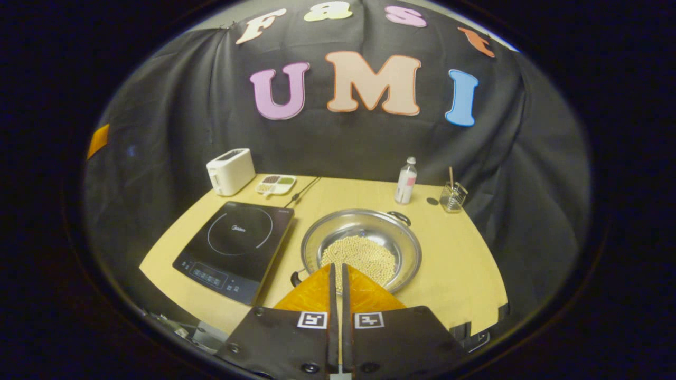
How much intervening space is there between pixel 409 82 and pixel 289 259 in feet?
2.595

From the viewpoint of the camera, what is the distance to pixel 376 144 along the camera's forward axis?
666 mm

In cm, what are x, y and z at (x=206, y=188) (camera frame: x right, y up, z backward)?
(-69.7, 3.4, -69.5)

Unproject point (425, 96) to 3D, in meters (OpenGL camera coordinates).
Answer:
(0.341, 0.435, -0.503)

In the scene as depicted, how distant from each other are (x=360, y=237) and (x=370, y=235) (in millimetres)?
27

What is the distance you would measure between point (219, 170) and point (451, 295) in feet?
2.881

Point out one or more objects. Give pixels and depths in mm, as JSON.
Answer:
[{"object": "toaster", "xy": [230, 171], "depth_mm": 578}, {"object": "pot", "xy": [361, 248], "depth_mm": 432}, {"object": "table", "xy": [465, 274], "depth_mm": 319}, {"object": "bottle", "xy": [405, 181], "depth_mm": 567}, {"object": "small dish", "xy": [275, 184], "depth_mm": 698}, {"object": "cooktop", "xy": [235, 247], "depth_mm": 340}]

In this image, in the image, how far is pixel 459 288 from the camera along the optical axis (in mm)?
284

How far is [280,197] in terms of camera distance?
25.28 inches

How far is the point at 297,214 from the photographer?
565mm

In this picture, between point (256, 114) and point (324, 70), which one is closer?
point (324, 70)

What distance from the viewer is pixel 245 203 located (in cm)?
50.1

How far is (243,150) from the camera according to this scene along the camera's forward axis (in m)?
0.696

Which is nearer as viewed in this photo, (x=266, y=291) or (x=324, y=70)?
(x=266, y=291)

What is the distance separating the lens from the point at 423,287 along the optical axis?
1.018 feet

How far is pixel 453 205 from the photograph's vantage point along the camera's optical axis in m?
0.551

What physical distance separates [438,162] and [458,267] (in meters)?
0.527

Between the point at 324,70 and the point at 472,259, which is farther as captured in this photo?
the point at 324,70
